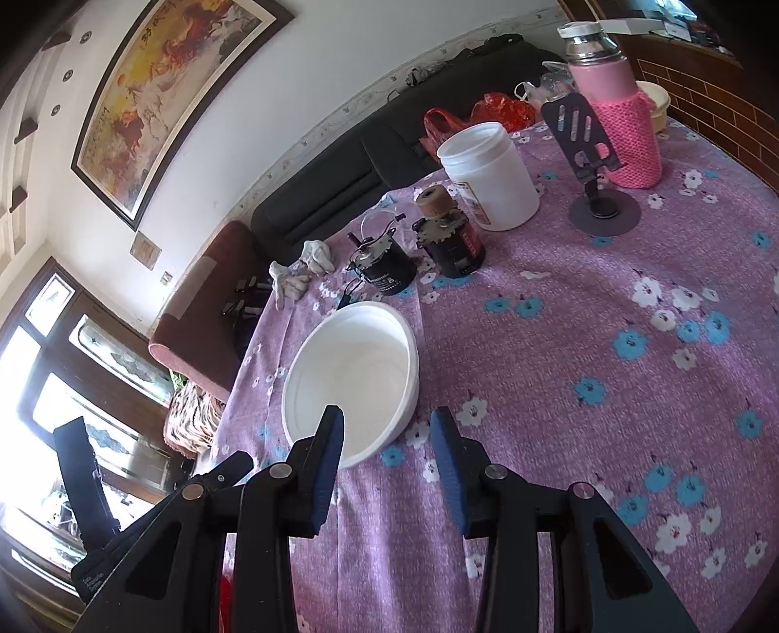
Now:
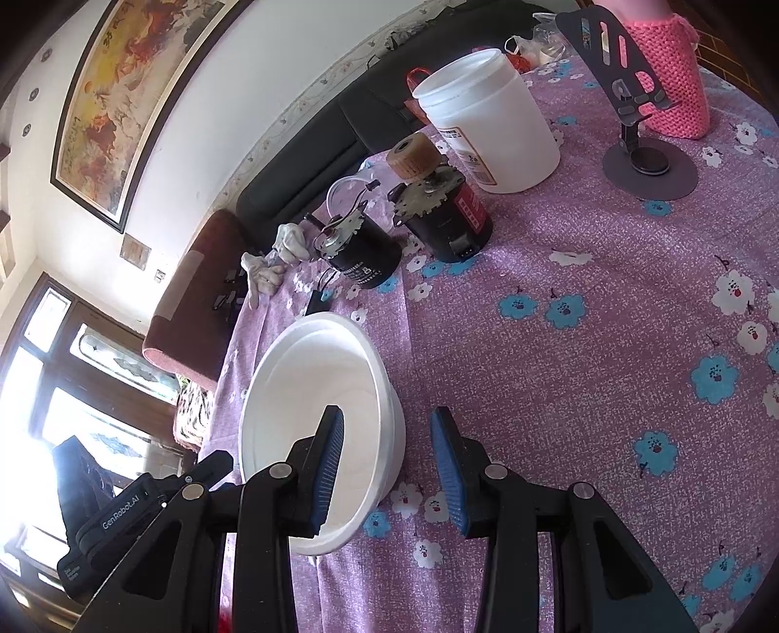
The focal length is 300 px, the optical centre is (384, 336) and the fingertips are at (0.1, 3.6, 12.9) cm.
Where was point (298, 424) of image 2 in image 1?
[330, 391]
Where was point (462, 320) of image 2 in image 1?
[460, 315]
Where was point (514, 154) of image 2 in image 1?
[505, 203]
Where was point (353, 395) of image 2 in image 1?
[378, 366]
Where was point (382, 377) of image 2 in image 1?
[410, 345]
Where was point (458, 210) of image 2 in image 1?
[462, 240]
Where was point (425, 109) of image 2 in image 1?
[444, 166]
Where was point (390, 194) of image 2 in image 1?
[414, 225]
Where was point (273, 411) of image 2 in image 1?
[314, 375]
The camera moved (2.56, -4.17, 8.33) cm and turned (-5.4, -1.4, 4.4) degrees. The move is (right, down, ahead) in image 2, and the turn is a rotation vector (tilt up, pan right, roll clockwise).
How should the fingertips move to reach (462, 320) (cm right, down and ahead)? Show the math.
In image 1: (460, 315)
Lens distortion: small
Without the rotation = (460, 315) rotated by (5.4, 1.4, -4.4) degrees = (466, 280)
Parallax in y = 280 − 320 = -40 px
Pixels from centre = 280 − 336 = -56 px
Depth = (focal length × move down − pixels from centre × move ahead) / parallax = (300 × (-4.17) − (-56) × 8.33) / (-40) = (-1251 − (-466.48)) / (-40) = -784.52 / (-40) = 19.6 cm
Right of the camera = (x − centre x) × depth / focal length = (462 − 384) × 19.6 / 300 = 5.1 cm
Down from the camera = (y − centre y) × depth / focal length = (320 − 336) × 19.6 / 300 = -1.0 cm
From the fingertips = (right, down, depth) − fingertips = (5.1, -1.0, 19.6) − (0.1, 3.6, 12.9) = (5.0, -4.6, 6.7) cm
Between the fingers? no
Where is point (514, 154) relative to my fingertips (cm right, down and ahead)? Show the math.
In image 1: (505, 203)
Lens distortion: too large to triangulate
Depth ≈ 17.4 cm
Right of the camera ≈ 9.5 cm
Down from the camera ≈ -13.3 cm
From the fingertips = (right, down, depth) − fingertips = (9.5, -13.3, 17.4) − (0.1, 3.6, 12.9) = (9.4, -16.9, 4.5) cm
Between the fingers? no
